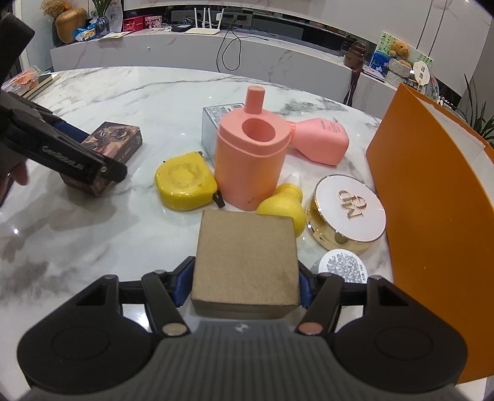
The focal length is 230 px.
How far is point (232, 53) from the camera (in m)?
1.089
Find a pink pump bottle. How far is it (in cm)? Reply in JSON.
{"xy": [258, 167], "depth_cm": 15.0}
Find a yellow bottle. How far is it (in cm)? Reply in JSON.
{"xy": [285, 202], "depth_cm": 15.0}
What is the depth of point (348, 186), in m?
0.178
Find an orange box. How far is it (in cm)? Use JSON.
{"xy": [440, 213], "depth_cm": 12.3}
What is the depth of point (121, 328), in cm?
5.1
